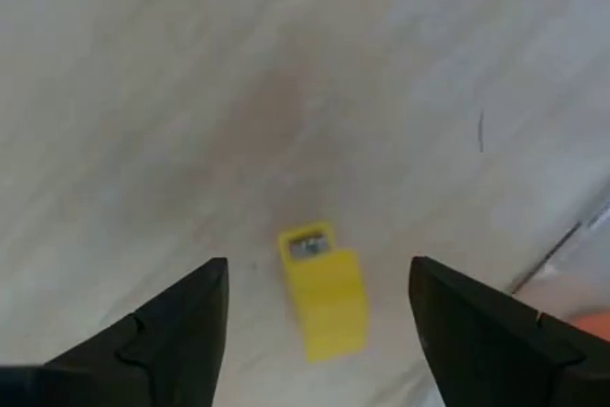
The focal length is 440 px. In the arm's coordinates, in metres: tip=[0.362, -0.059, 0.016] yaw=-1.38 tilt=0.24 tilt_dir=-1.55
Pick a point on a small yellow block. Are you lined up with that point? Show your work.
Small yellow block: pixel (322, 267)
Where the gripper would land: (294, 234)
Error right in the picture ~ 0.009 m
Error up in the picture ~ -0.012 m
Picture right, in the arm's axes = (cos(yaw), sin(yaw)) = (cos(-1.38), sin(-1.38)) = (0.190, -0.982)
Picture up, in the arm's axes = (-sin(yaw), cos(yaw)) = (0.982, 0.190)
Move = error right * picture right + error up * picture up = 0.009 * (0.190, -0.982) + (-0.012) * (0.982, 0.190) = (-0.010, -0.011) m
Goal = tip + move = (0.362, -0.059) + (-0.010, -0.011) = (0.352, -0.070) m
Length of the move = sqrt((-0.010)**2 + (-0.011)**2) = 0.015 m
Lined up (within 0.02 m)? 0.015 < 0.02, so yes
